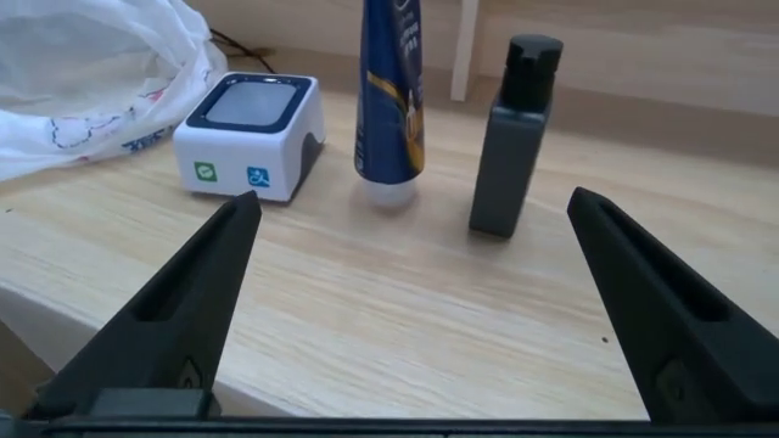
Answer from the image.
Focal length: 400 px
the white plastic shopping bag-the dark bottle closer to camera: The dark bottle.
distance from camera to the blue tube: 11 in.
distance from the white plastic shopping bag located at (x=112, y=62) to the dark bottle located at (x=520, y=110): 23 in.
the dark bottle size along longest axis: 6 in.
